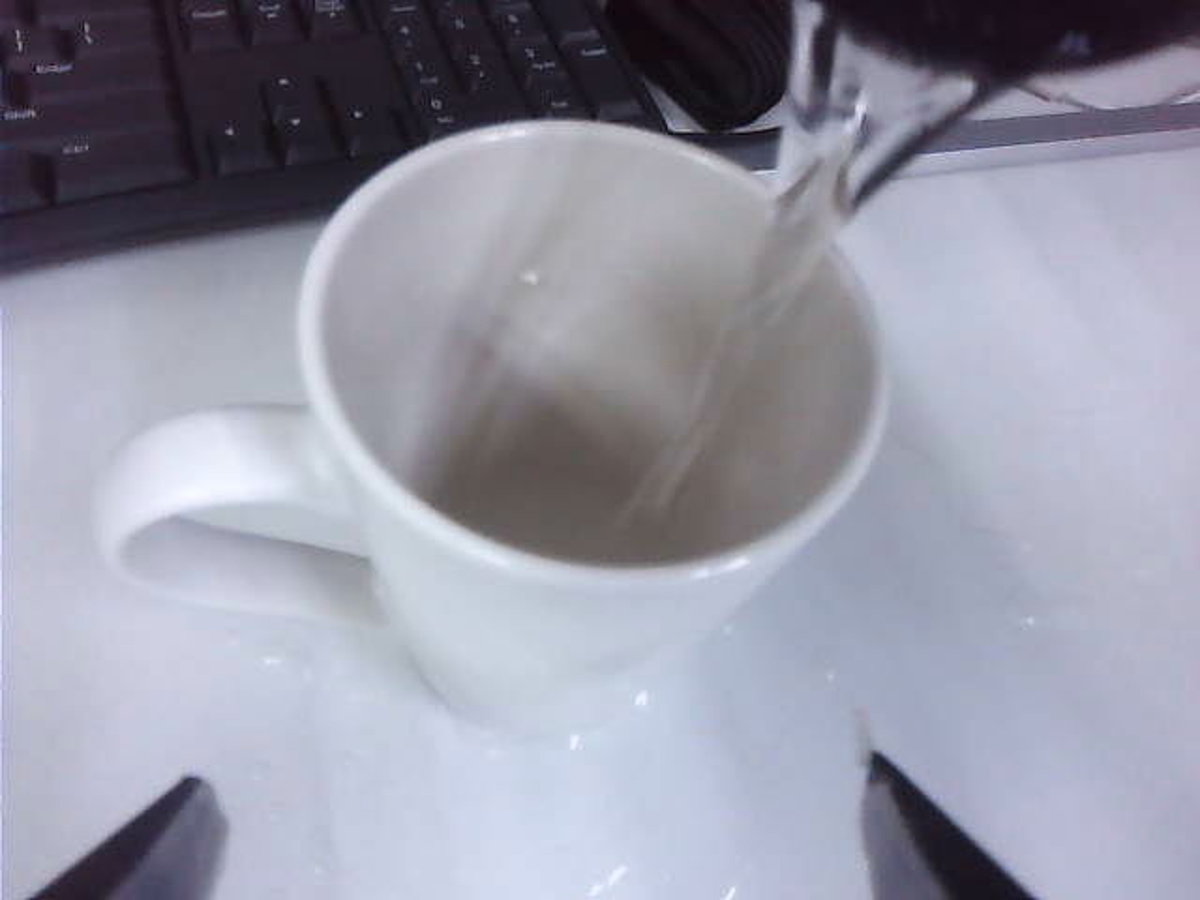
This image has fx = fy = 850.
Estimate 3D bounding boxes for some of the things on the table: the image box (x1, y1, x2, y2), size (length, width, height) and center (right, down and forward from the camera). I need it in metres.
- white mug: [98, 122, 885, 731], [0.114, 0.080, 0.123], [-0.025, 0.012, 0.172] m

